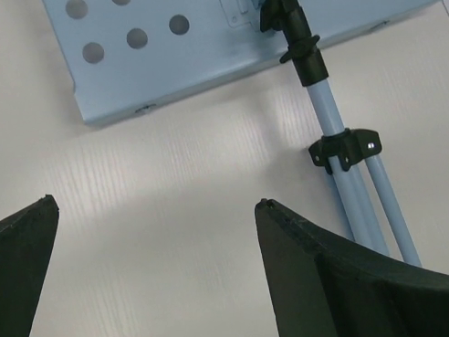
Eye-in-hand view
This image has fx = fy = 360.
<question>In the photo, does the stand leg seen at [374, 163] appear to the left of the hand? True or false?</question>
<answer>false</answer>
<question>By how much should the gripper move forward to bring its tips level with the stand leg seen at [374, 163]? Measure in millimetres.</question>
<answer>126 millimetres</answer>
